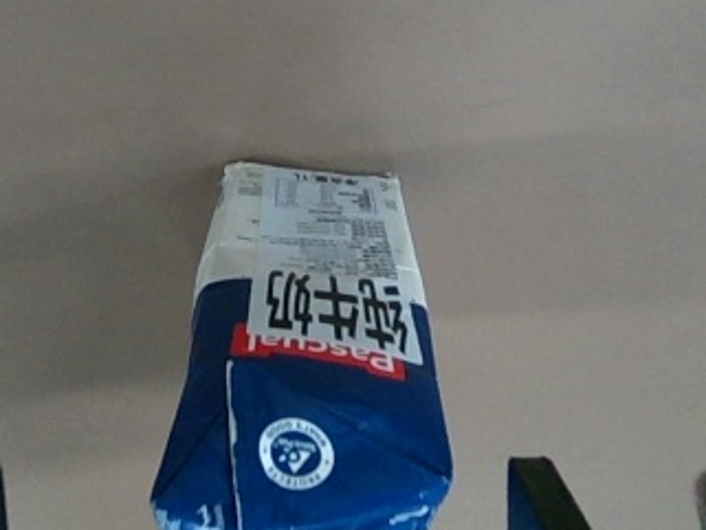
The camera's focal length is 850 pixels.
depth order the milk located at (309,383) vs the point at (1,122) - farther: the point at (1,122)
